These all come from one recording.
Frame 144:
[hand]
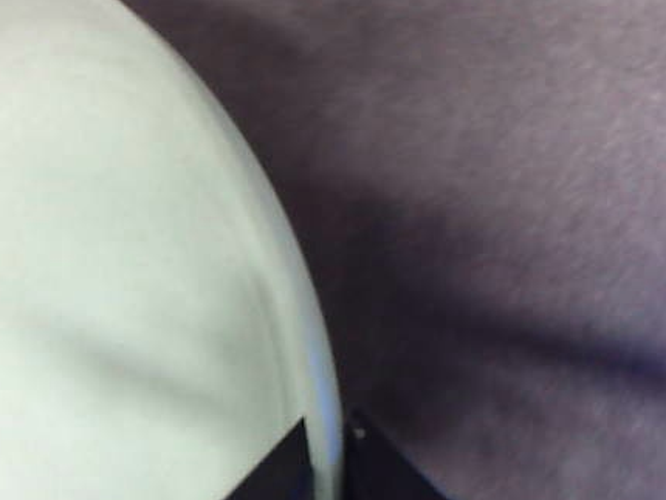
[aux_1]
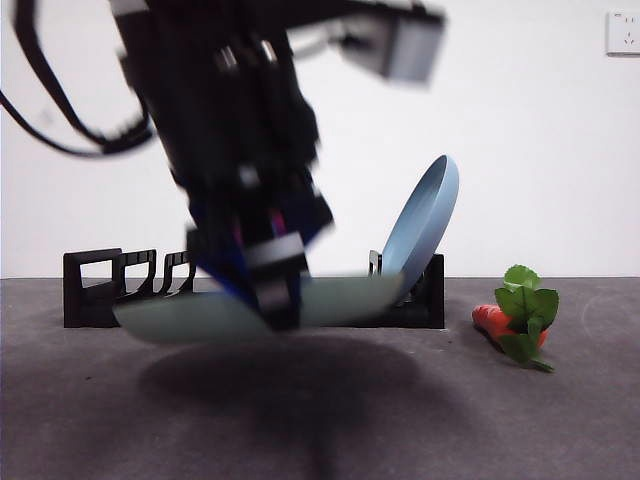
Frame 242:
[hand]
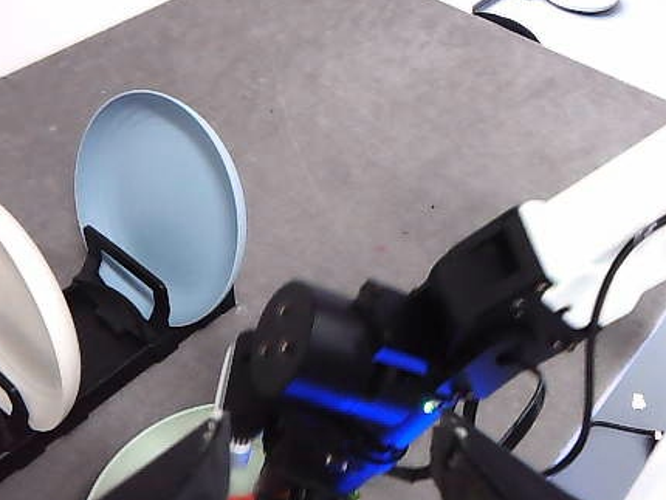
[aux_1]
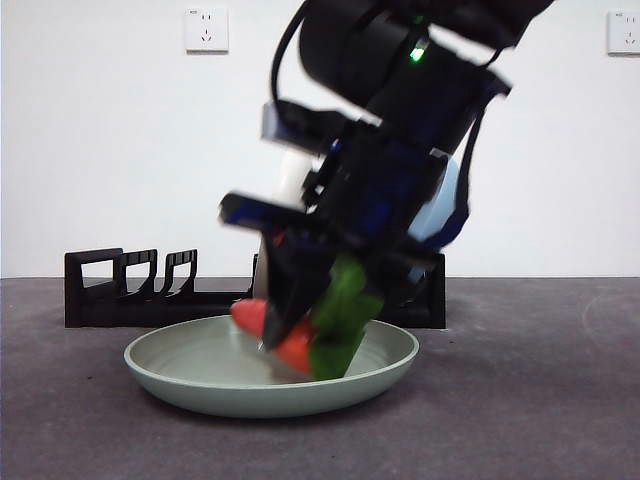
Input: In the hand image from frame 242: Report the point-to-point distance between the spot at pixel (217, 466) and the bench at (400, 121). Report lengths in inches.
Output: about 31.1in
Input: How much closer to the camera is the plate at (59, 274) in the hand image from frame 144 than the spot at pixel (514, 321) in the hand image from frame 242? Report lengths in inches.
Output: 5.6in
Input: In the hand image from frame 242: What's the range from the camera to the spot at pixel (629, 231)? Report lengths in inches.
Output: about 13.4in
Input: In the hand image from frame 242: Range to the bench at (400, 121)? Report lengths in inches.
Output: about 34.3in
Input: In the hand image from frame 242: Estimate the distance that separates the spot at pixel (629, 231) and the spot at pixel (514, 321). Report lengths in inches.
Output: about 2.8in
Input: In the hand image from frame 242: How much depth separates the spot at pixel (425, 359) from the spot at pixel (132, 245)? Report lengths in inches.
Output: about 11.1in
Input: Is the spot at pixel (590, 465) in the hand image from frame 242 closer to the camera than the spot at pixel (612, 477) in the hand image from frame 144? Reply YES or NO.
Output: NO
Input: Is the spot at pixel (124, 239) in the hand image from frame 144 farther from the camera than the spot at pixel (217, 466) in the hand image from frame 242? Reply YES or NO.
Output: YES
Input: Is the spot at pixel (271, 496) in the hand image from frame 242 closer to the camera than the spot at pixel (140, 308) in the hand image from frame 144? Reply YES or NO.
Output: NO
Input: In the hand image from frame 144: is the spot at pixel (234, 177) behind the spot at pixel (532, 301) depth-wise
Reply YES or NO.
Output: NO
